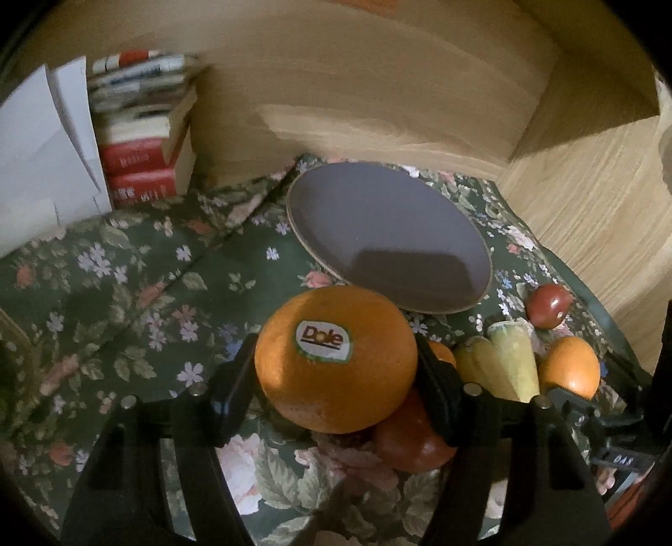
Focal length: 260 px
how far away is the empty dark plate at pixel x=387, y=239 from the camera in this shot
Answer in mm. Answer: 219 millimeters
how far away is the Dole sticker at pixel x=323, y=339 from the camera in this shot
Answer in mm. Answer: 85 millimeters
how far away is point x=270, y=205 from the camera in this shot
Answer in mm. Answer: 224 millimeters
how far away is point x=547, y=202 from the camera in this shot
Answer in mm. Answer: 319 millimeters
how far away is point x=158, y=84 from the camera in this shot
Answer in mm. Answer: 103 millimeters
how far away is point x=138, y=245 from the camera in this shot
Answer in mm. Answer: 138 millimeters
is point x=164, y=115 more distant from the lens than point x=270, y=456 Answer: yes
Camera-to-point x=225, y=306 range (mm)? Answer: 150 millimeters
